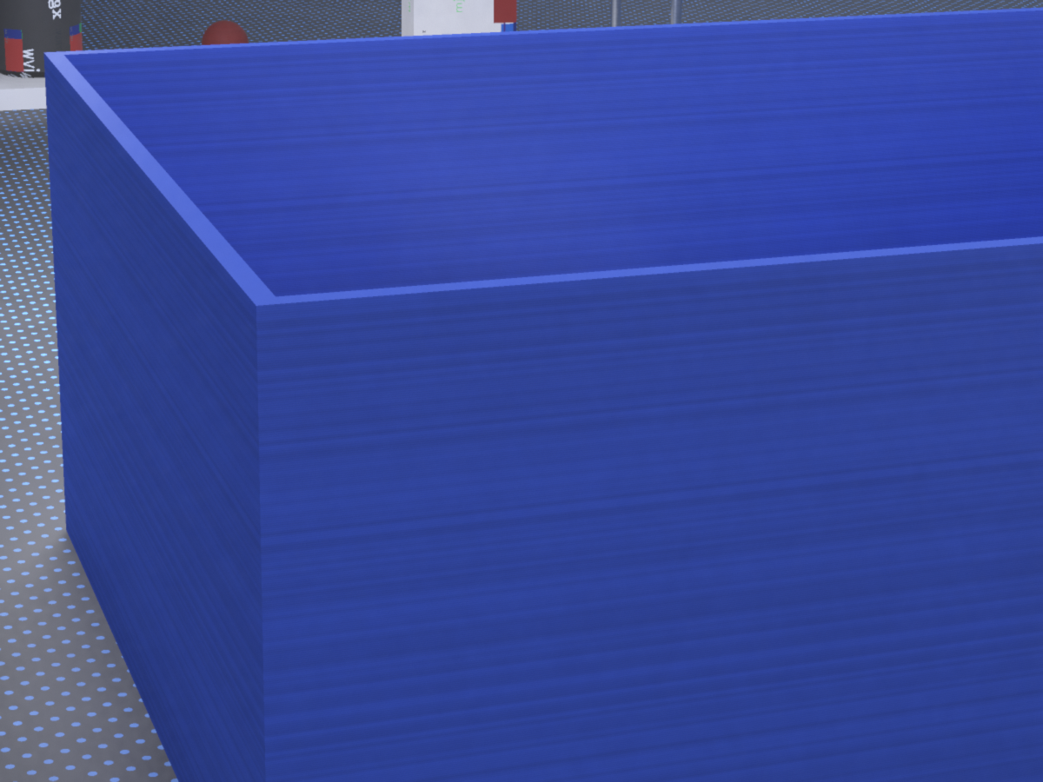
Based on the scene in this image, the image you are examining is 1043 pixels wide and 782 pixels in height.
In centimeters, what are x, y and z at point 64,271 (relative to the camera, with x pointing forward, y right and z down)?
(104.5, -19.6, -5.1)

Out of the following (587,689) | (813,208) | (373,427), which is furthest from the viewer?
(813,208)

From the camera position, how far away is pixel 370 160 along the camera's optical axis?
3.614 ft

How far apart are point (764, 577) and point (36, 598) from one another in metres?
0.39

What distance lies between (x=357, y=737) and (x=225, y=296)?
0.457 ft

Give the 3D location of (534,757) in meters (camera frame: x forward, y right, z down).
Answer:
(0.763, 0.004, 0.115)

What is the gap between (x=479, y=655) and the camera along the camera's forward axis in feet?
2.45

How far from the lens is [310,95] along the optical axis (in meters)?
1.08

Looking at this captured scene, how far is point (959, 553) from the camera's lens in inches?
31.20

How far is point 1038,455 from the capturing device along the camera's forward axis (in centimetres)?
79.1

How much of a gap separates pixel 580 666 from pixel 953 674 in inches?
5.27

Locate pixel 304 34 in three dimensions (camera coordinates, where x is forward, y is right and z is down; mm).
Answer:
(2334, -207, -341)

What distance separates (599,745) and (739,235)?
45.2cm

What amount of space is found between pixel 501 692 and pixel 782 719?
99 mm

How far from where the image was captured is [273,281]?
3.621ft

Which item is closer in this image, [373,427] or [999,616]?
[373,427]

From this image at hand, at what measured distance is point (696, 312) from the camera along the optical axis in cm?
73.4

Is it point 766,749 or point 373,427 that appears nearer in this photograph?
point 373,427

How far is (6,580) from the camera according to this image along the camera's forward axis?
3.471ft

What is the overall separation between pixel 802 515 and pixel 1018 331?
0.297ft

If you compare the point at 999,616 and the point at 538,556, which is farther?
the point at 999,616

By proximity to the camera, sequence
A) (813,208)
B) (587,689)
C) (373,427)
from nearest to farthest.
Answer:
(373,427) → (587,689) → (813,208)

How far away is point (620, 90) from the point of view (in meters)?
1.13
